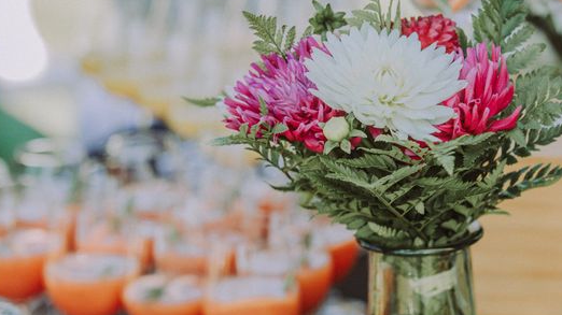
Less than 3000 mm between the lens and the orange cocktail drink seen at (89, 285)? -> Yes
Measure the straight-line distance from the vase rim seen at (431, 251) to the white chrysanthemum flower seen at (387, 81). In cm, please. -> 14.9
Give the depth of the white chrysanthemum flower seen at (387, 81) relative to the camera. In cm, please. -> 93.3
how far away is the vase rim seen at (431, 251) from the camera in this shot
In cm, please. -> 102.5
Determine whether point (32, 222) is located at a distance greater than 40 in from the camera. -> Yes
